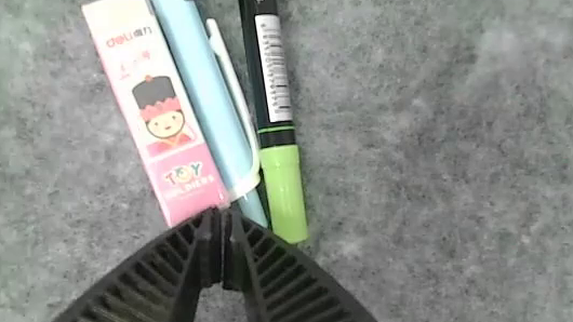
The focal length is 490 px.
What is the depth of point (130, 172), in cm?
13.3
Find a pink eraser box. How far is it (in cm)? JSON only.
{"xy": [154, 118], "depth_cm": 12.0}
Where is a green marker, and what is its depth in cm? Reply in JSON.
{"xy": [266, 78], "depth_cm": 12.8}
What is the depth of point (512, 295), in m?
0.143
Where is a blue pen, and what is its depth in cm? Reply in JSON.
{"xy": [187, 40], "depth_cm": 12.8}
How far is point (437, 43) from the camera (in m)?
0.145
